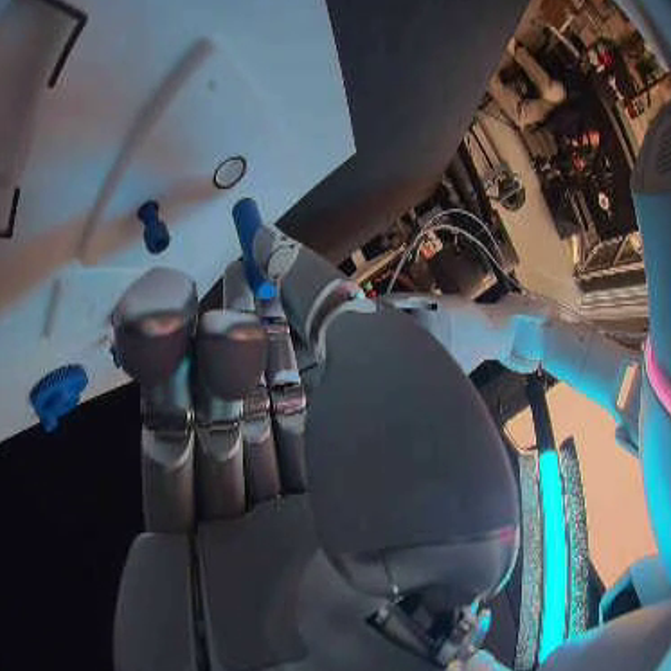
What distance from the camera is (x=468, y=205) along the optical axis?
1.603ft

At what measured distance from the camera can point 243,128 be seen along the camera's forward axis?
0.346 feet

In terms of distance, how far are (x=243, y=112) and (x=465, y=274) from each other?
1.293 meters

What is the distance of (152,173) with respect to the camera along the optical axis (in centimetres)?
8.4

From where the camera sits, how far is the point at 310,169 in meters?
0.181

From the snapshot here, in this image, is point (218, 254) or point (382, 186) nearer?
point (218, 254)

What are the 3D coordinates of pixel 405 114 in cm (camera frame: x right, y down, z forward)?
(6.7, -16.5, 18.8)

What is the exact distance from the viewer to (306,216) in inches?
10.08

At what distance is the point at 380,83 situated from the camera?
0.447 ft

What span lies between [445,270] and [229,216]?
4.069 feet

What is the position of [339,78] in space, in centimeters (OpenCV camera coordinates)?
(0.4, -12.2, 11.4)

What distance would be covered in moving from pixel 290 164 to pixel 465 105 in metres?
0.235

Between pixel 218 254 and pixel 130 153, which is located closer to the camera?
pixel 130 153

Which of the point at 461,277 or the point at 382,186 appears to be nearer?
the point at 382,186

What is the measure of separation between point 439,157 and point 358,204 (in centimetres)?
16.3

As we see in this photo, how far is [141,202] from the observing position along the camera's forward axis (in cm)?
9.0

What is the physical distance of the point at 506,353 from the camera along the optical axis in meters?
0.389

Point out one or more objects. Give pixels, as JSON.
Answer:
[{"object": "blue peg", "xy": [245, 243]}]
